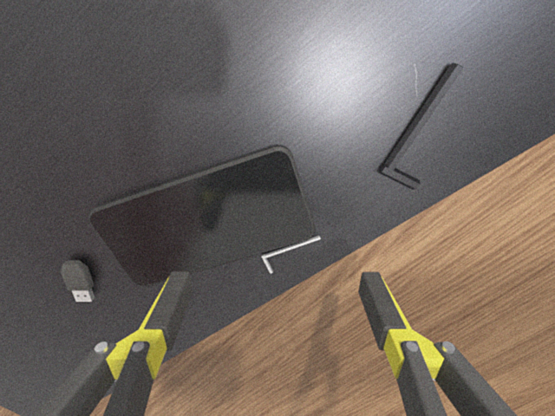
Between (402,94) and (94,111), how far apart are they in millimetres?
177

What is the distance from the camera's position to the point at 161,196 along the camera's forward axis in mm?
177

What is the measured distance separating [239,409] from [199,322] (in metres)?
0.129

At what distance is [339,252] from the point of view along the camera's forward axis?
0.678 ft

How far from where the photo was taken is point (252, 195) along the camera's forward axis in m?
0.177

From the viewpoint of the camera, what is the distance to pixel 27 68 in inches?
5.98

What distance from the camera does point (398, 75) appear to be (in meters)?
0.156

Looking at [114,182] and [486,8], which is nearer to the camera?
[486,8]

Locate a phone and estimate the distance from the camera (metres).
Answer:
(207, 217), 0.183 metres

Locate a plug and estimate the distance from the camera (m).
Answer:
[78, 280], 0.205 m

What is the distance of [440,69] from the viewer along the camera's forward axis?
0.154 m

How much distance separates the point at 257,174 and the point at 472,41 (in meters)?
0.136

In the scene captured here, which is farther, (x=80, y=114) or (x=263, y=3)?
(x=80, y=114)

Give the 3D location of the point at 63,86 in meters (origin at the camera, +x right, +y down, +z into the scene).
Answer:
(-0.119, -0.068, 0.156)

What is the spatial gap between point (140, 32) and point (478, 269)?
0.274 meters

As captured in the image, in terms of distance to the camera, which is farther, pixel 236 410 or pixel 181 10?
pixel 236 410

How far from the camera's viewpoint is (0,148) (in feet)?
0.560

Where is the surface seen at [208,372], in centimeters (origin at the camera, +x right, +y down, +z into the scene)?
(-6.5, 15.5, 26.5)

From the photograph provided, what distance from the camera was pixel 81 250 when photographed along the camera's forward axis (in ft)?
0.666

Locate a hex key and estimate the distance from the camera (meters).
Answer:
[285,249], 0.202 meters
